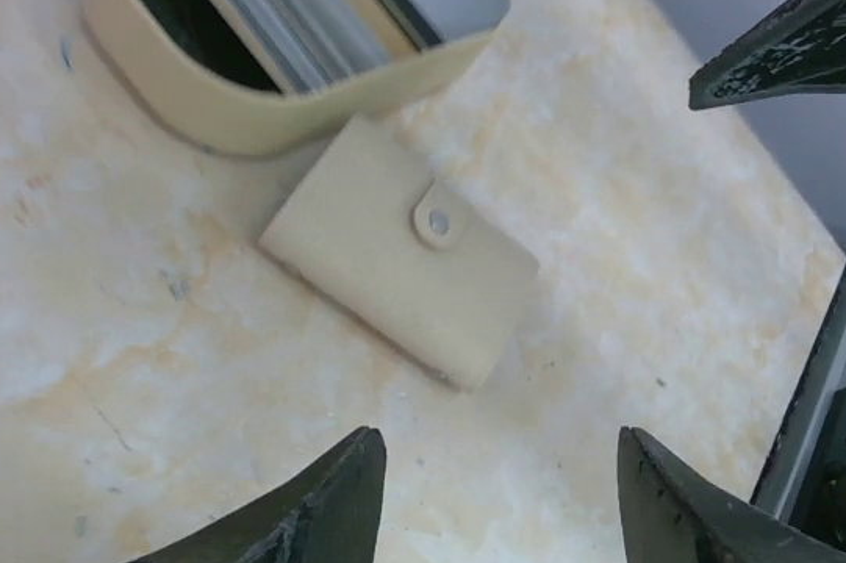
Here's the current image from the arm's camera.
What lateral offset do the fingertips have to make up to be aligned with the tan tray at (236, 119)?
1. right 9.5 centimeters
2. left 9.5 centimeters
2
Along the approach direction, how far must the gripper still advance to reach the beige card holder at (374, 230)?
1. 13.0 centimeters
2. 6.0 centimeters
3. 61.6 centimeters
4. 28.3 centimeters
1
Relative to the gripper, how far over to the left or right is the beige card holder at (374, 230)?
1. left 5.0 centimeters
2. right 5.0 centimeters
1
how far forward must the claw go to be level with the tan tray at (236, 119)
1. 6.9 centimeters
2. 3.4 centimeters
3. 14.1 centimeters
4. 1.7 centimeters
3
